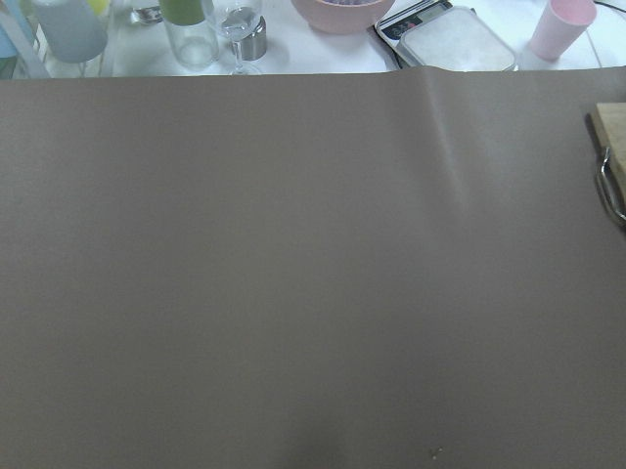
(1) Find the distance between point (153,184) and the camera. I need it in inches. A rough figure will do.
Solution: About 20 in
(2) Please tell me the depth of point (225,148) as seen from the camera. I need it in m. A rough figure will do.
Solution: About 0.53 m
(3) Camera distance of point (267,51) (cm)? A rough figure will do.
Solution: About 73 cm
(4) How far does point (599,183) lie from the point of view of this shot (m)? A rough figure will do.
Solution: About 0.55 m
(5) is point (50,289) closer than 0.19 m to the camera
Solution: No
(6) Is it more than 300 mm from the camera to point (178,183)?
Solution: Yes
